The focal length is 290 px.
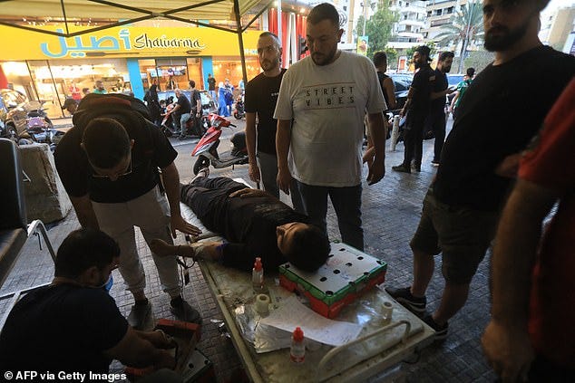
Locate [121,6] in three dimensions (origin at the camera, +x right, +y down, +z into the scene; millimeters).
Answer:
(-1596, -1784, 2803)

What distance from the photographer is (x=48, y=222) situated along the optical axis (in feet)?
11.7

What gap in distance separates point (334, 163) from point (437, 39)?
4573 cm

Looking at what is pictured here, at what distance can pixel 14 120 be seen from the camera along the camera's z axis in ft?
21.6

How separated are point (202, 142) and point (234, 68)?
492 inches

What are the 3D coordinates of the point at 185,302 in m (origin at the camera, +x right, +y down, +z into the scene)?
(-0.75, 0.83, 2.15)

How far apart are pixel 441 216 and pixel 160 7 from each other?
3.36 meters

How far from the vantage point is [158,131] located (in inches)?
71.6

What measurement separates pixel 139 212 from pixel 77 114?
0.66 metres

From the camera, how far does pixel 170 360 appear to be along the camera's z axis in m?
1.36

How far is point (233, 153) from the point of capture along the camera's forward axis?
534 centimetres

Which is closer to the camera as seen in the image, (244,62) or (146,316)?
(146,316)

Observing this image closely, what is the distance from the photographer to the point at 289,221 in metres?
1.82

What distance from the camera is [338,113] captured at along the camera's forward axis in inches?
75.4

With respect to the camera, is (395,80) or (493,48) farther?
(395,80)

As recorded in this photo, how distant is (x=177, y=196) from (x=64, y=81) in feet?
49.2

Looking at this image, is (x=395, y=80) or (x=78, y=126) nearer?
(x=78, y=126)

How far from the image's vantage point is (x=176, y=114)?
327 inches

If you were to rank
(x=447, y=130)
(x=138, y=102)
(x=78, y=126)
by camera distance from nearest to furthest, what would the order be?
1. (x=78, y=126)
2. (x=138, y=102)
3. (x=447, y=130)

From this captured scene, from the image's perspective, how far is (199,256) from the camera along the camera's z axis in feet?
5.84

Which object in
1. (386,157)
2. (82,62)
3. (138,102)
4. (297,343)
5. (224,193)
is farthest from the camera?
(82,62)

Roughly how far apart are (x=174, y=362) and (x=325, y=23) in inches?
80.6

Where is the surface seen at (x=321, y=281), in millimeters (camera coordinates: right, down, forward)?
(156, 412, 1334)
